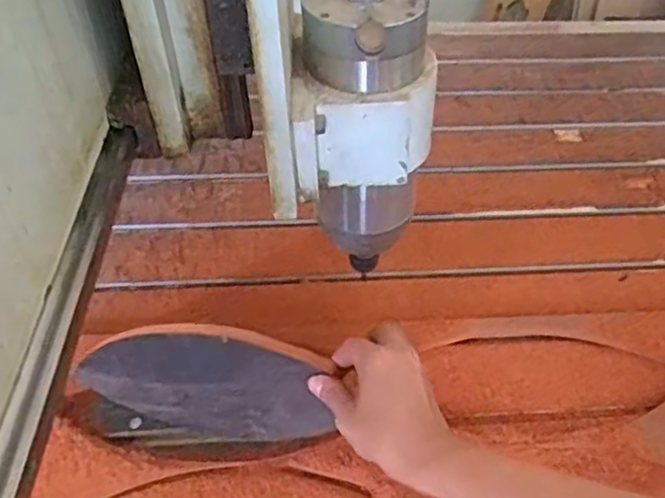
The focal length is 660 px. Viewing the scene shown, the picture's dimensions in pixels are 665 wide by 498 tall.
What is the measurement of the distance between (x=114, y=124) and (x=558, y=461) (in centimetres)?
48.0

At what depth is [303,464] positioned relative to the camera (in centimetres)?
61.3

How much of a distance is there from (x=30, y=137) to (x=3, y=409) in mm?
132

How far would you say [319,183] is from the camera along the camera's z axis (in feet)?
1.803

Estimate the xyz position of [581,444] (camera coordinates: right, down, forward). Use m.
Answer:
(0.240, 0.189, 0.615)

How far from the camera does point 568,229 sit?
0.848 meters

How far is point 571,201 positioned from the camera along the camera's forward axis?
2.884 ft

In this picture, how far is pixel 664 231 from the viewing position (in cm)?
83.5

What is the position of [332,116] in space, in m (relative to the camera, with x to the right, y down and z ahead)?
(0.001, -0.102, 0.509)

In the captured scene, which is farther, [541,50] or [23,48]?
[541,50]

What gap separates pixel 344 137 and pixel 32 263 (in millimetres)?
261

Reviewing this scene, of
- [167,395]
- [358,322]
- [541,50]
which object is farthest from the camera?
[541,50]

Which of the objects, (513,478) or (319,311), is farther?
(319,311)

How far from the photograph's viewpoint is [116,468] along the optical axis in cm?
61.8

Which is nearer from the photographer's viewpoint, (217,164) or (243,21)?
(243,21)

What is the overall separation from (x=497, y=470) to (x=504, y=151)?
65.9cm

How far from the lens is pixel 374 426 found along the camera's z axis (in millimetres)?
463

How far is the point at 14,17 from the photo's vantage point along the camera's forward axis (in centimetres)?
32.8

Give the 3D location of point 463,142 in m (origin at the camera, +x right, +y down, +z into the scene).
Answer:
(0.204, -0.165, 1.006)

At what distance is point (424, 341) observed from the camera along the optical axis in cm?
71.3

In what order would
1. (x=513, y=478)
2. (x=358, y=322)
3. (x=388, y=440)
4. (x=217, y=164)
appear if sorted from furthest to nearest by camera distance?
(x=217, y=164)
(x=358, y=322)
(x=388, y=440)
(x=513, y=478)

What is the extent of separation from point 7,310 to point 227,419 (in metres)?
0.335

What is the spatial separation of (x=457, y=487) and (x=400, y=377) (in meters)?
0.085
